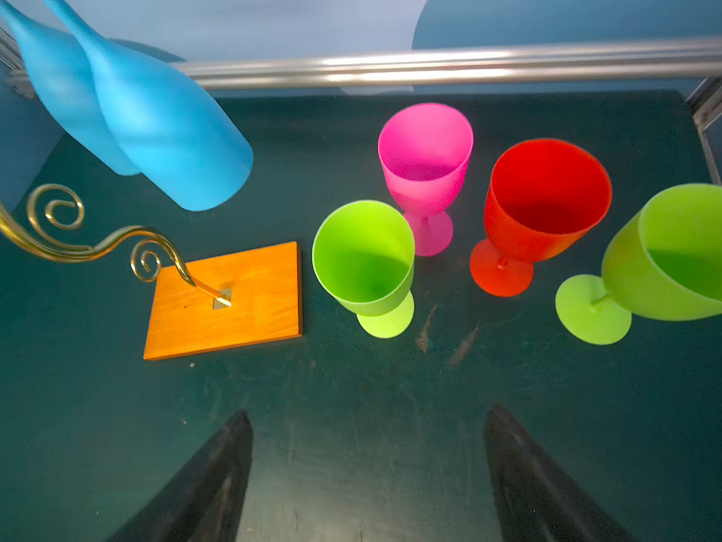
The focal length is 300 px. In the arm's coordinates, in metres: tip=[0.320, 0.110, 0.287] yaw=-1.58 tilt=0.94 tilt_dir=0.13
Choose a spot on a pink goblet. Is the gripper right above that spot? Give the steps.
Pink goblet: at (426, 138)
Where the gripper would land: (402, 414)
Offset right in the picture ≈ 0.046 m
Offset up in the picture ≈ 0.237 m
Picture right, in the arm's axes = (cos(yaw), sin(yaw)) = (cos(-1.58), sin(-1.58)) = (-0.009, -1.000)
Picture up, in the arm's axes = (-sin(yaw), cos(yaw)) = (1.000, -0.009)
Move = offset right × picture right + offset up × picture up = 0.046 × (-0.009, -1.000) + 0.237 × (1.000, -0.009) = (0.237, -0.048) m
Target = tip + move = (0.320, 0.110) + (0.237, -0.048) = (0.557, 0.062) m
Distance to move = √(0.237² + (-0.048)²) = 0.242 m
Lined up (within 0.02 m)? 0.242 ≥ 0.02, so no
